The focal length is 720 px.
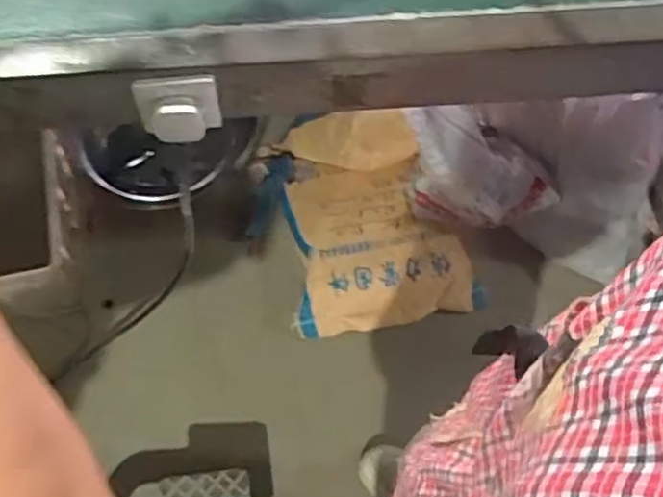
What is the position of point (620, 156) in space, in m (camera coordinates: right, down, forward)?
(0.550, -0.179, 1.411)

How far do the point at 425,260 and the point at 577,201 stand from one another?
1.045 feet

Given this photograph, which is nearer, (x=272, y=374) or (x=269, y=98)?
(x=269, y=98)

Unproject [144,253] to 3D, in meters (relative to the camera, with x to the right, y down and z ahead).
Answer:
(-0.383, 0.010, 1.446)

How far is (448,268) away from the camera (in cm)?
149.0

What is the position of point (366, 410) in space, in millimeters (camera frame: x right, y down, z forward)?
(64, 313, 1409)

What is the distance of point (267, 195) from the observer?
154.2cm

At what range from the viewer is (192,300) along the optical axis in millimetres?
1449

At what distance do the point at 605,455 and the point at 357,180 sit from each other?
1244mm

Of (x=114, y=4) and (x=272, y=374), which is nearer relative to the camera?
(x=114, y=4)

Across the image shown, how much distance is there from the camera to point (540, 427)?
300mm

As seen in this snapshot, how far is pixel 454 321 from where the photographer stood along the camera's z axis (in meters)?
1.479

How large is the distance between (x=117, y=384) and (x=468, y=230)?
76.2 centimetres

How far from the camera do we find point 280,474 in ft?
4.496

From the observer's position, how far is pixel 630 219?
1.459 meters

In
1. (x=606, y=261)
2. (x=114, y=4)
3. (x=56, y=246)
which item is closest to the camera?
(x=114, y=4)

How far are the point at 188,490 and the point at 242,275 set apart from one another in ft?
1.472

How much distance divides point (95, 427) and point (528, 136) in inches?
39.31

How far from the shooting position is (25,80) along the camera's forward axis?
0.720 m

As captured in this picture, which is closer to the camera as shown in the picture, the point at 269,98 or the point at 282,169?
the point at 269,98

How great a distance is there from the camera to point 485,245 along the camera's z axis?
153.1 centimetres

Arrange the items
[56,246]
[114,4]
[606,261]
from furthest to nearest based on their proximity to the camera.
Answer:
[606,261]
[56,246]
[114,4]

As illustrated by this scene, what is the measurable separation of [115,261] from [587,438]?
1.300 meters
